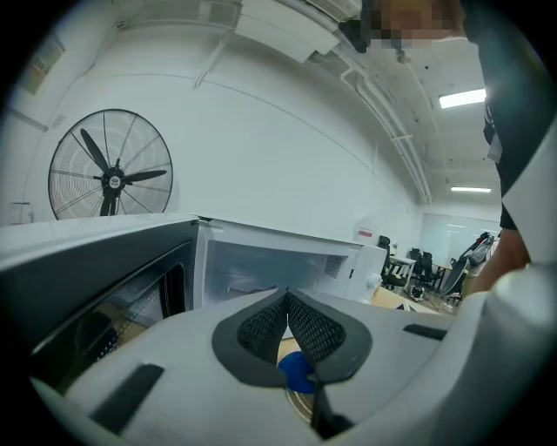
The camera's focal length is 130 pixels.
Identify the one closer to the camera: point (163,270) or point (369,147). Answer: point (163,270)
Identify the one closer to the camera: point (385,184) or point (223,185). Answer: point (223,185)
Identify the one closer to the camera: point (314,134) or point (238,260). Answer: point (238,260)
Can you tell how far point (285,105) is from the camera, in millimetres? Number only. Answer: 1126
